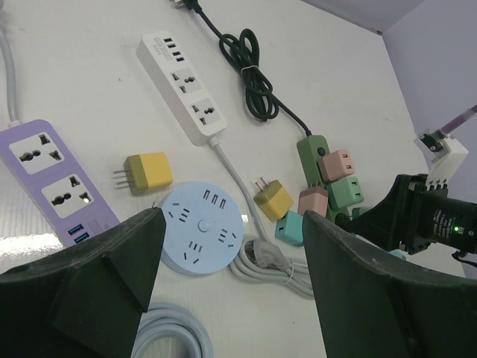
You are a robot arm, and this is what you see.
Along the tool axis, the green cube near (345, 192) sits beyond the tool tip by 0.181 metres.
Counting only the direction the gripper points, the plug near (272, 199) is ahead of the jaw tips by 0.156 metres.
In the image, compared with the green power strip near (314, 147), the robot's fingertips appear lower.
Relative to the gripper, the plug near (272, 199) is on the right.
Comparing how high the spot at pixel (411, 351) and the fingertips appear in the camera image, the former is lower.
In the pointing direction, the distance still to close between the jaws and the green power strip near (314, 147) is 0.269 metres.
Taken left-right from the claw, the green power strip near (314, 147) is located 0.121 metres to the right.
